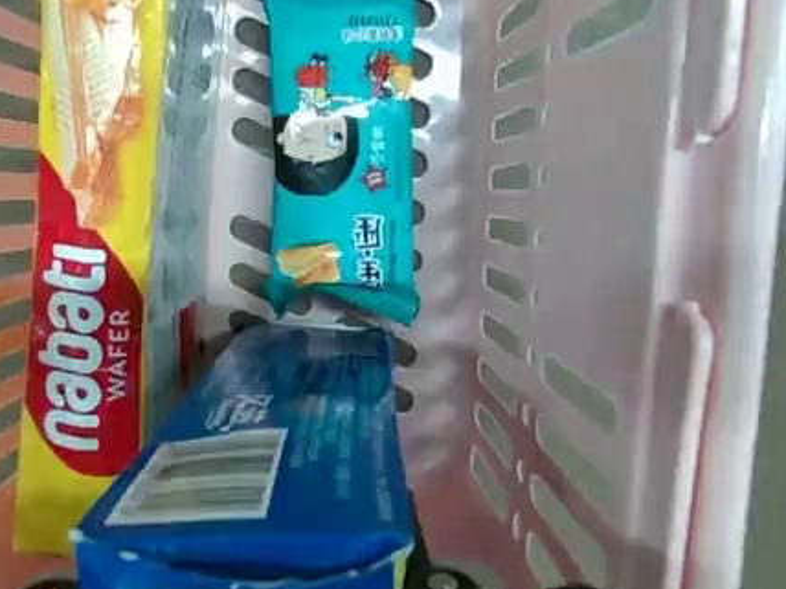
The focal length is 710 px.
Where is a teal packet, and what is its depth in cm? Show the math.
Position in the image: (340, 21)
Edges: (275, 137), (411, 134)
Apparent size = sqrt((411 - 275)^2 + (137 - 134)^2) = 136 px
Physical size ≈ 4.4 cm
Depth = focal length * physical size / apparent size = 710 * 4.4 / 136 = 23.0 cm
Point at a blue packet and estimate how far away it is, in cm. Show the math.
Position in the image: (241, 556)
Edges: (87, 515), (412, 515)
Apparent size = 412 - 87 = 325 px
Physical size ≈ 4.9 cm
Depth = focal length * physical size / apparent size = 710 * 4.9 / 325 = 10.7 cm
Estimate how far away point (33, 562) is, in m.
0.20
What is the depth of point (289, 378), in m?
0.19
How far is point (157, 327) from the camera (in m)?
0.19
